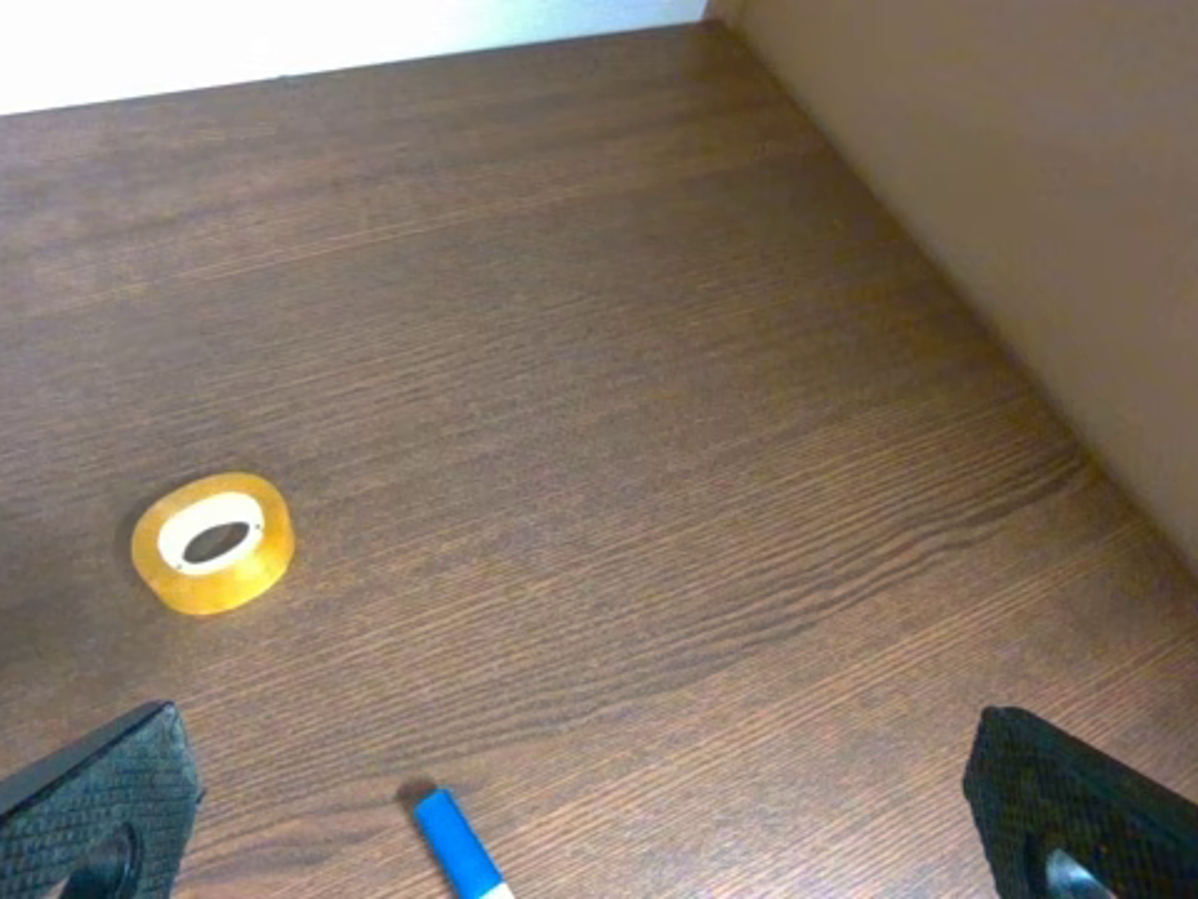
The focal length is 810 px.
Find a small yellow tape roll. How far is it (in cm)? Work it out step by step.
Pixel: (203, 585)
Opposite edges: (185, 485), (243, 602)
Span in the image = √((243 - 185)² + (602 - 485)²) = 131 px
Physical span ≈ 5.3 cm
Distance from the camera = focal length · physical span / span in the image = 810 · 5.3 / 131 = 32.8 cm
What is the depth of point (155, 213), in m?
0.42
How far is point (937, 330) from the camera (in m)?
0.47
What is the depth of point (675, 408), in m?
0.41
